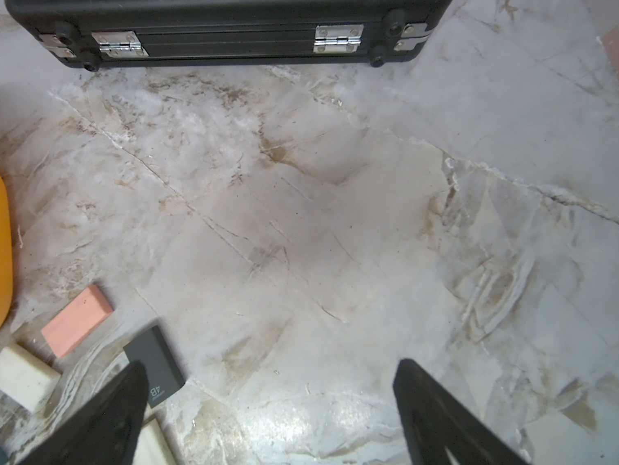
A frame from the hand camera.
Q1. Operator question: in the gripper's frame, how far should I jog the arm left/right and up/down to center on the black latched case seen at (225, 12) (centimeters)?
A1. 3 cm to the left, 12 cm up

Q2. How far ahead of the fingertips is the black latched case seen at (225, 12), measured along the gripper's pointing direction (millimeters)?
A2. 154 mm

